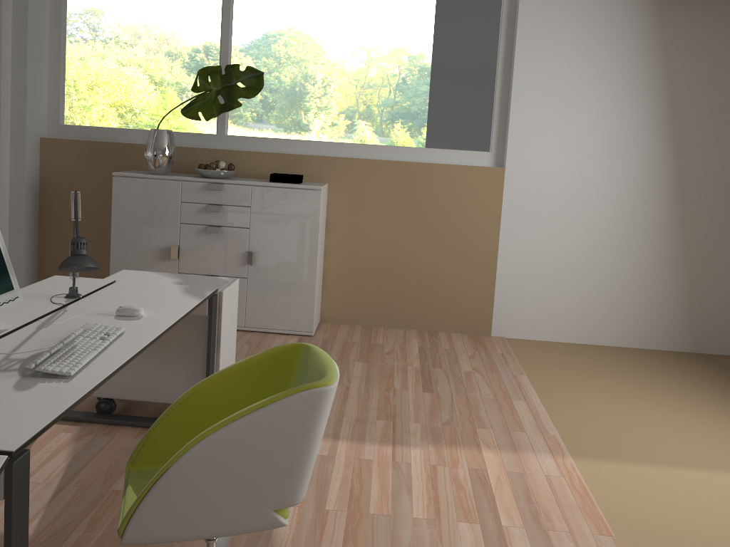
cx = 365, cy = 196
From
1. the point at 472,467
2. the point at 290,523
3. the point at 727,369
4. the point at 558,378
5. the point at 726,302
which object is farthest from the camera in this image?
the point at 726,302

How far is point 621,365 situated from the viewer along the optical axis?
173 inches

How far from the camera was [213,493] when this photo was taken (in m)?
1.56

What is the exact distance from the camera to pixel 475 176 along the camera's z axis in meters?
4.75

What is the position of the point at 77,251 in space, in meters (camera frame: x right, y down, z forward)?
(-1.05, 0.20, 2.28)

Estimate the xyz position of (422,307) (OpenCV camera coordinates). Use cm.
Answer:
(44, 86, 486)

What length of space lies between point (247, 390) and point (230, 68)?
3.18m

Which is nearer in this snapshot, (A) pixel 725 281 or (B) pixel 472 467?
(B) pixel 472 467

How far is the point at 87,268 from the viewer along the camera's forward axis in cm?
236

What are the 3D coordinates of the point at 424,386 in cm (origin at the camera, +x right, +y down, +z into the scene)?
(36, 114, 375)

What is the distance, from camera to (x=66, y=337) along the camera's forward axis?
2.07m

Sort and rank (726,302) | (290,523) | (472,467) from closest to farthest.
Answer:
(290,523) < (472,467) < (726,302)

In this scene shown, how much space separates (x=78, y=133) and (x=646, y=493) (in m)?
4.54

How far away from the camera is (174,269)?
455cm

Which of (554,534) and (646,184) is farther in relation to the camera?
(646,184)

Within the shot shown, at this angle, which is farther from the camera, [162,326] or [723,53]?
[723,53]

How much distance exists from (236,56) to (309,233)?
60.7 inches

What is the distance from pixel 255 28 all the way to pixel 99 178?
1691mm

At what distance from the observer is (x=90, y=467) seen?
2629 millimetres

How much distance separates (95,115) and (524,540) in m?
4.27

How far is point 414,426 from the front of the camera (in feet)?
10.5

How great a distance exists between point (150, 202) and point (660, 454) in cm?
355

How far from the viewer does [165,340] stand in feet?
9.96
